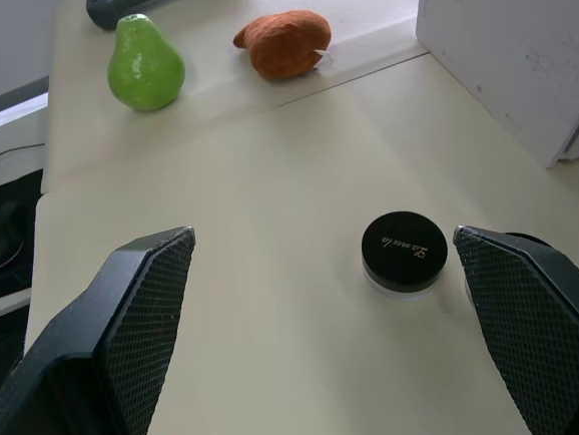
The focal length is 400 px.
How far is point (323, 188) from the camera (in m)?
0.314
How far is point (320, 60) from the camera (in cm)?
40.8
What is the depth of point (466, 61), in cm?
33.6
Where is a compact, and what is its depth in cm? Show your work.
Location: (404, 250)
Opposite edges: (362, 252), (447, 252)
Size in the image = 447 - 362 = 85 px
Real size ≈ 5.1 cm
Distance from the camera = focal length × real size / size in the image = 400 × 5.1 / 85 = 24.0 cm
